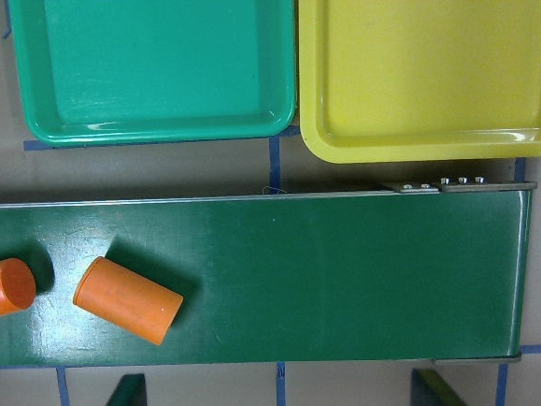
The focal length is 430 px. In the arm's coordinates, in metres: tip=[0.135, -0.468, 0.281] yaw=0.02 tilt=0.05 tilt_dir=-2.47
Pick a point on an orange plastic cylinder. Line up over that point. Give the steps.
Orange plastic cylinder: at (112, 292)
Spot straight below the gripper: (268, 255)
Error right in the picture ≈ -0.131 m
Error up in the picture ≈ -0.024 m
Picture right, in the arm's axes = (cos(yaw), sin(yaw)) = (cos(0.02), sin(0.02)) = (1.000, 0.020)
Picture up, in the arm's axes = (-sin(yaw), cos(yaw)) = (-0.020, 1.000)
Move = error right × picture right + error up × picture up = -0.131 × (1.000, 0.020) + (-0.024) × (-0.020, 1.000) = (-0.131, -0.027) m
Goal = tip + move = (0.135, -0.468) + (-0.131, -0.027) = (0.004, -0.495) m
Length of the move = √((-0.131)² + (-0.027)²) = 0.134 m
Lined up before moving (within 0.02 m)? 0.134 ≥ 0.02, so no
